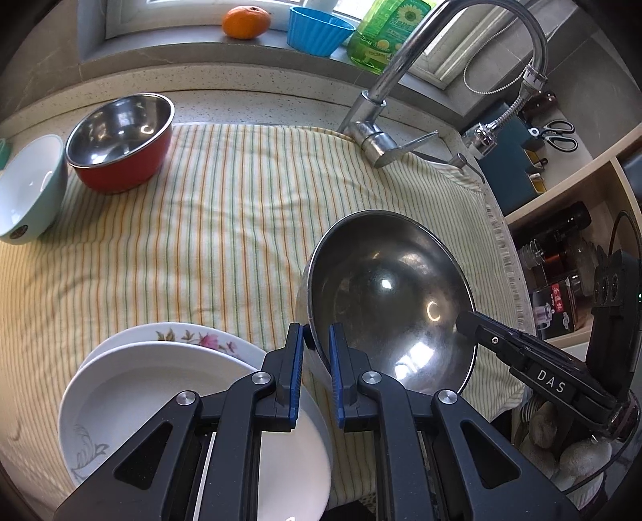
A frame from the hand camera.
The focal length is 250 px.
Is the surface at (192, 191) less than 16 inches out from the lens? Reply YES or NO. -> YES.
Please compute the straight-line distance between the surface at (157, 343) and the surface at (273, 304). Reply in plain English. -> Roughly 4.0 inches.
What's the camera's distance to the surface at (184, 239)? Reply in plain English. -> The depth is 7.1 inches.
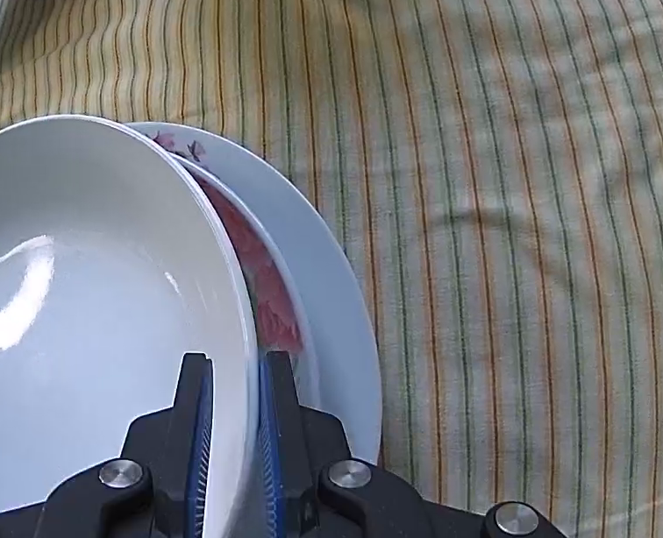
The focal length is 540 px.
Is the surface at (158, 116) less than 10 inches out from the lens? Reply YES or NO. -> YES.
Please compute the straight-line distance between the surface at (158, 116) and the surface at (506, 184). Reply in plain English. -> Roughly 5.7 inches.
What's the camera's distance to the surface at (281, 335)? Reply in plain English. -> The depth is 5.6 inches.
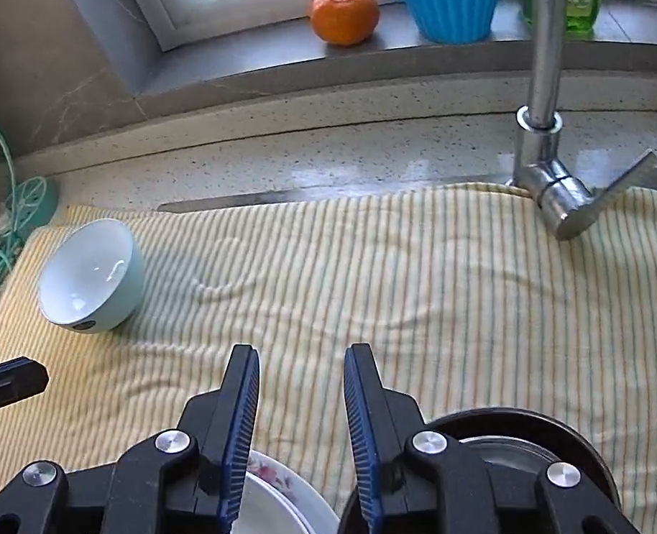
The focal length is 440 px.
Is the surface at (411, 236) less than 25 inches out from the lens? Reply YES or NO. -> YES.
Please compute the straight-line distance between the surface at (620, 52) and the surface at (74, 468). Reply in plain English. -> Roughly 26.6 inches.
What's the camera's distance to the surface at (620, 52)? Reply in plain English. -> The depth is 14.4 inches.
